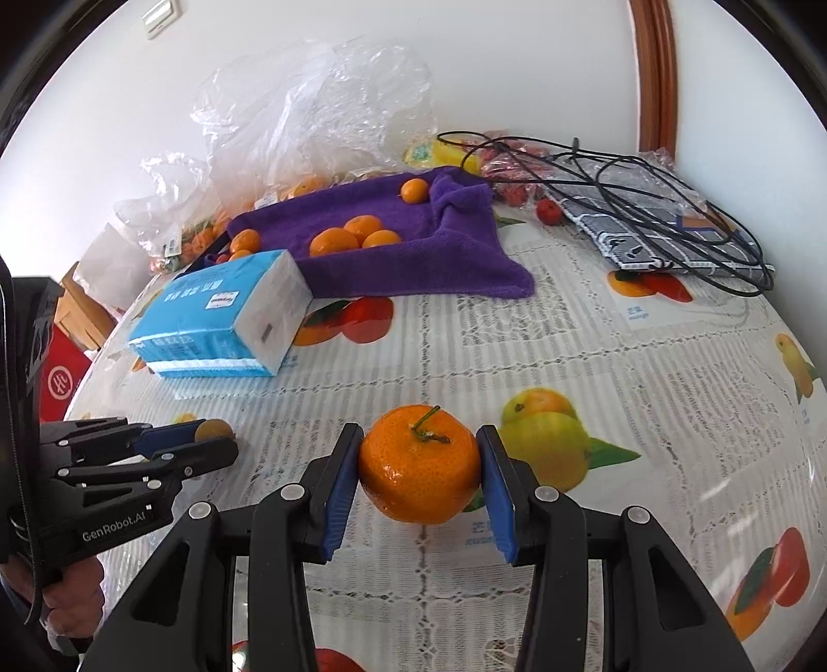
- Suppose the tangerine seen at (417, 456) and the small red fruit seen at (368, 316) traded spots. Would the tangerine seen at (417, 456) then be nearer the camera than the small red fruit seen at (368, 316)?
= no
- If the photo is trimmed a little at a time from the bottom, which of the tangerine seen at (417, 456) or the small red fruit seen at (368, 316) gets cut off first?
= the tangerine
- Making a collage where they overlap and the real depth order is kept, which of the tangerine seen at (417, 456) or the small red fruit seen at (368, 316) goes behind?
= the small red fruit
- Would a line sliding down from the top of the photo reach the tangerine seen at (417, 456) before the small red fruit seen at (368, 316)?
= no
